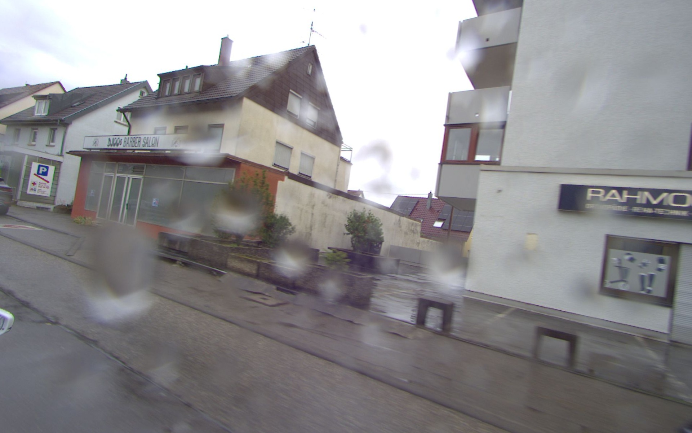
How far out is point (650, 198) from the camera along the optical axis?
7837mm

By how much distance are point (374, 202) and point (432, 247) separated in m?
11.2

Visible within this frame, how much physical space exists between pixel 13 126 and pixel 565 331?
39146 millimetres

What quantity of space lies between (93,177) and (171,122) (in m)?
4.66

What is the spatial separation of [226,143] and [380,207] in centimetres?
925

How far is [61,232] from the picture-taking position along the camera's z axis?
1274 centimetres

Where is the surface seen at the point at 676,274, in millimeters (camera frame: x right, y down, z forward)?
(7086, 1004, 7664)

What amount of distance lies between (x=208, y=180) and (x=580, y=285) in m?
12.1

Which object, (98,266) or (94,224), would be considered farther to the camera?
(94,224)

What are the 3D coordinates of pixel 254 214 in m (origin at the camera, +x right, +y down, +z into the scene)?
(-2.47, -0.29, 9.45)

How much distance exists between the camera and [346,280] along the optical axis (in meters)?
6.55

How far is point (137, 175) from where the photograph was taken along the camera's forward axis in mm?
15799

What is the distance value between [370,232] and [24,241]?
11224 mm

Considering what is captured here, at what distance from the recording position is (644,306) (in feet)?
25.8

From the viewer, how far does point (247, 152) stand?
16.0 metres

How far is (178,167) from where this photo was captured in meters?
14.2

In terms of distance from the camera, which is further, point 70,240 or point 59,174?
point 59,174

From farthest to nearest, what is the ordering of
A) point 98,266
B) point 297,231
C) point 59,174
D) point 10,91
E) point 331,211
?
point 10,91, point 59,174, point 331,211, point 297,231, point 98,266

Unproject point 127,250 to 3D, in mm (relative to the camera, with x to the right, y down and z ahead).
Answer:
(-6505, 679, 10508)

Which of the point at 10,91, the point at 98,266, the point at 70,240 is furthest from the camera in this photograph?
the point at 10,91

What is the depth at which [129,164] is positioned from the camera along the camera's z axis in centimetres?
1620

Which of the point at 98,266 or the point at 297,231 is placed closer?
the point at 98,266

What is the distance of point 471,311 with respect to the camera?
9692 mm
